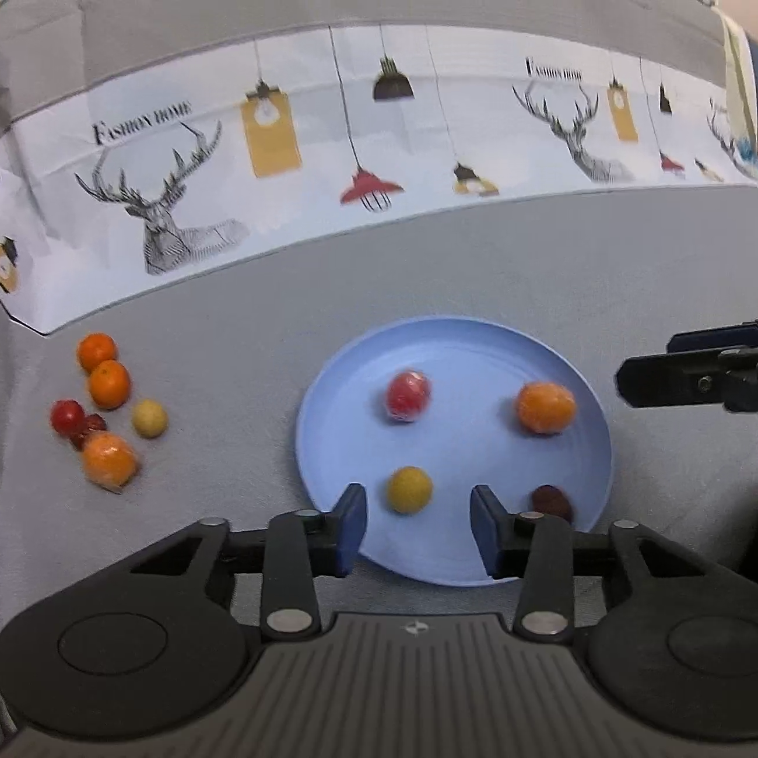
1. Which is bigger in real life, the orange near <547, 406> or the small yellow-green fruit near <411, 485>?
The orange.
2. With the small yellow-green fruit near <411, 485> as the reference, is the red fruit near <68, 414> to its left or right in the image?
Left.
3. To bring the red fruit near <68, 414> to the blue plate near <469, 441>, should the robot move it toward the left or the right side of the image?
Right.
